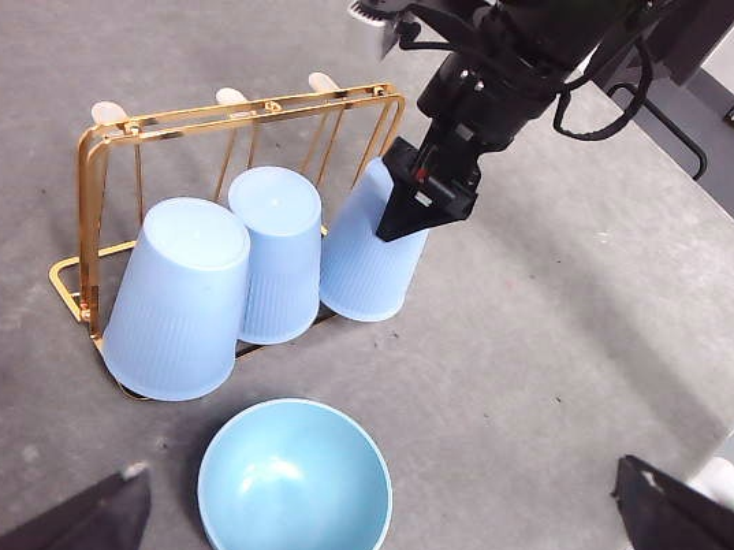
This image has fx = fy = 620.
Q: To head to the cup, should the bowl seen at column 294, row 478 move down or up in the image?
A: Up.
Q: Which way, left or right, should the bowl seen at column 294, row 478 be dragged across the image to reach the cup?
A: Left.
